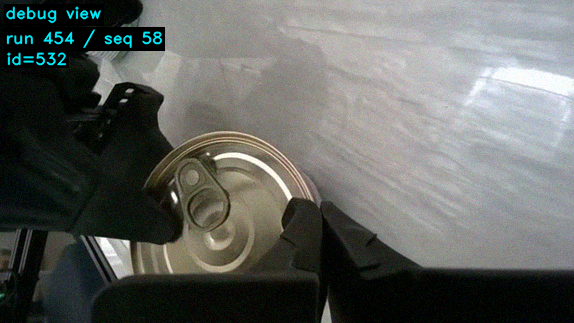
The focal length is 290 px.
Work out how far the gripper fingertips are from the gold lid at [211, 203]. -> 52 millimetres
